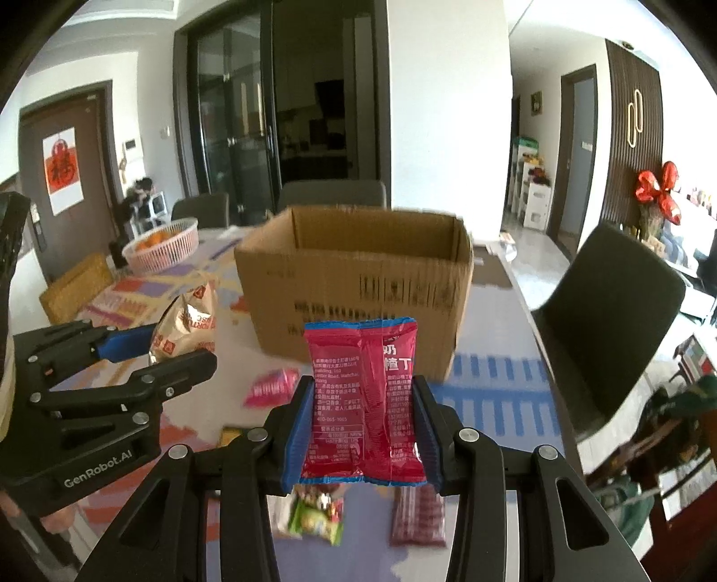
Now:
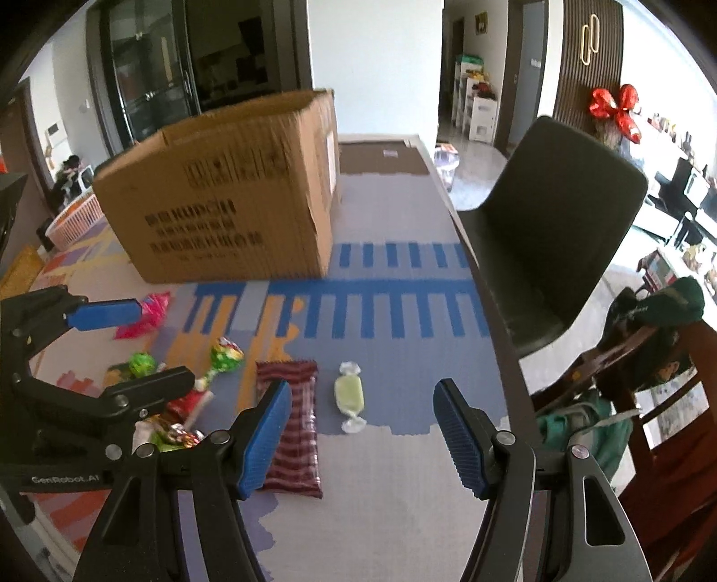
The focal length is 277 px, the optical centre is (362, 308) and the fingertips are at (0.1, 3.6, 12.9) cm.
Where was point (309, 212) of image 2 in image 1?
[455, 336]
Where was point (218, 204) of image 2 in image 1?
[381, 315]
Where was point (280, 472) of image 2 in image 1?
[417, 531]
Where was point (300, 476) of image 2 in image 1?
[431, 533]
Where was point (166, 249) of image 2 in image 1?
[305, 333]
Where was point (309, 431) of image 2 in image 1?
[440, 502]
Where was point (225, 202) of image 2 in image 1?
[388, 315]
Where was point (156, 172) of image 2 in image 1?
[324, 271]
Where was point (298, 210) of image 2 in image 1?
[447, 334]
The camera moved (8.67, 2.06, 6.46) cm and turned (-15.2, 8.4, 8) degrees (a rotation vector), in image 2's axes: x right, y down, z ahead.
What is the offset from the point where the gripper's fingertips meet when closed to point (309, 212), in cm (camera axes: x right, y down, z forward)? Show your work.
Same point in image 1: (455, 336)
Lens distortion: too large to triangulate
Depth ≈ 19.0 cm
Right of the camera ≈ -3.9 cm
Down from the camera ≈ -7.0 cm
Offset = (right, down, depth) − fingertips = (-3.9, -7.0, 19.0) − (0.1, 3.6, 12.9) = (-4.0, -10.6, 6.1) cm
Between the fingers? no
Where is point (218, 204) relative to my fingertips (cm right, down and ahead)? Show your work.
Same point in image 1: (381, 315)
Lens distortion: too large to triangulate
Depth ≈ 18.1 cm
Right of the camera ≈ -11.1 cm
Down from the camera ≈ -8.0 cm
Offset = (right, down, depth) − fingertips = (-11.1, -8.0, 18.1) − (0.1, 3.6, 12.9) = (-11.2, -11.6, 5.2) cm
Between the fingers? no
